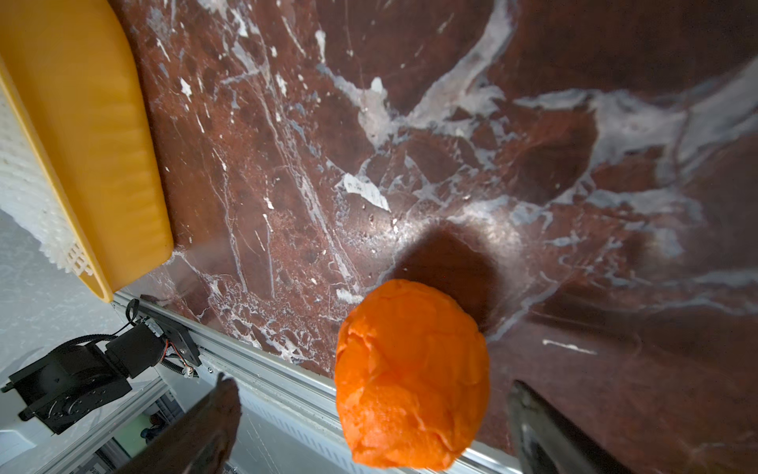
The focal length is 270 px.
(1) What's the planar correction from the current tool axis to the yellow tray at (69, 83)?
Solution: Left by 169 millimeters / up by 94 millimeters.
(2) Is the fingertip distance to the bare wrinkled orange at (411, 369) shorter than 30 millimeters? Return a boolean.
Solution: True
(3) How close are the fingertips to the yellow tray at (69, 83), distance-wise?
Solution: ~220 millimeters.
